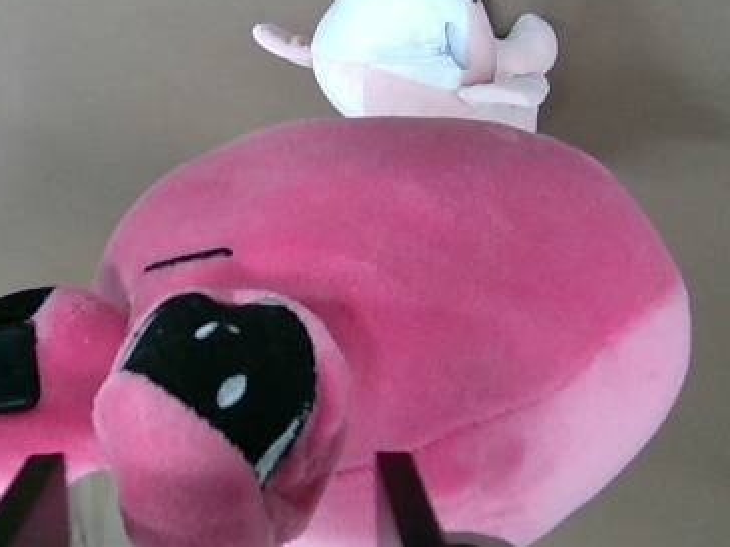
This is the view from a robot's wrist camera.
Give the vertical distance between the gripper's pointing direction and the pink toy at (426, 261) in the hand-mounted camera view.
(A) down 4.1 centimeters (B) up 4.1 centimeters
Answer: (B) up 4.1 centimeters
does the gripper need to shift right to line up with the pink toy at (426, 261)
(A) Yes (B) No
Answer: (A) Yes
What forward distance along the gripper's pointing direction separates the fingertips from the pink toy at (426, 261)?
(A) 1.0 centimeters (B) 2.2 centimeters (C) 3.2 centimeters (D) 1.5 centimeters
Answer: (C) 3.2 centimeters
